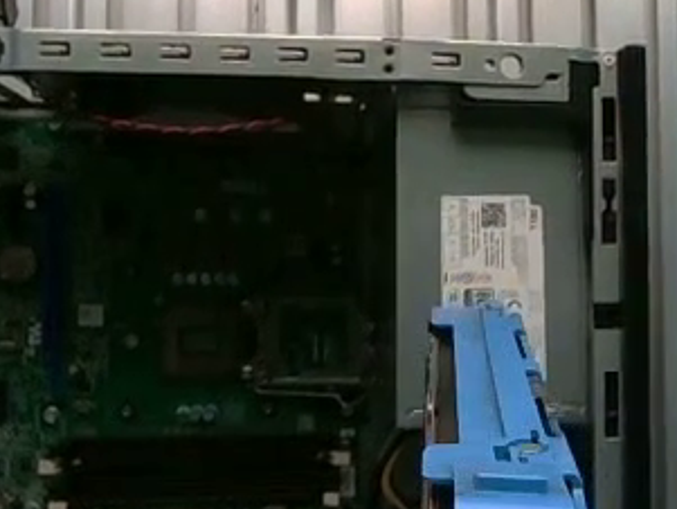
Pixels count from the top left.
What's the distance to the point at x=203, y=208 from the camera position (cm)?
49.8 cm or so.
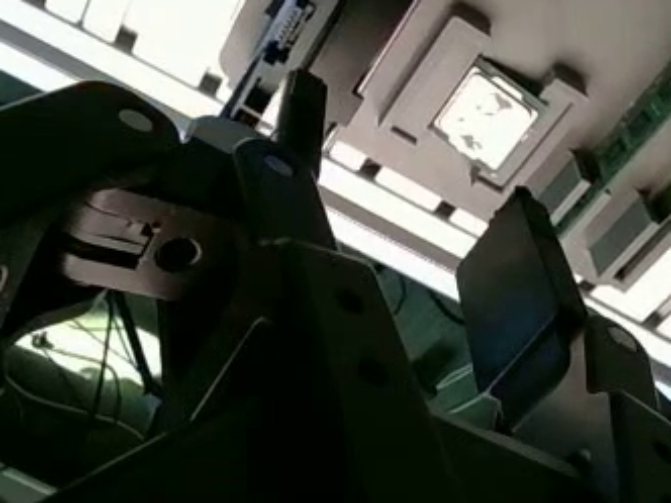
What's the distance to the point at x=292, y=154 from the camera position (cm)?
12.5 cm or so.
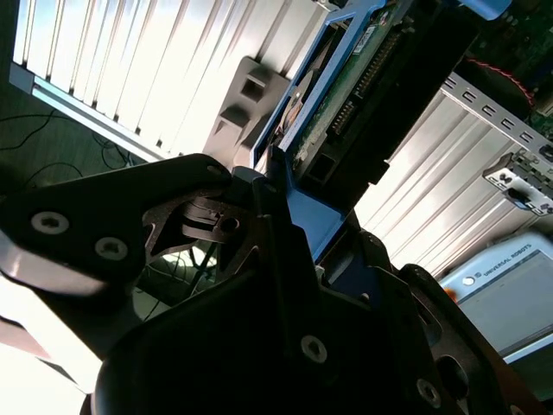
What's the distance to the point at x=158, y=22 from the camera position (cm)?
47.0 cm or so.
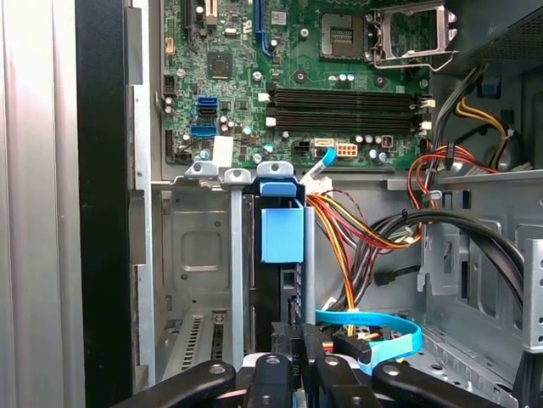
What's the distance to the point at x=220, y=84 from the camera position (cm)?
29.3 cm or so.
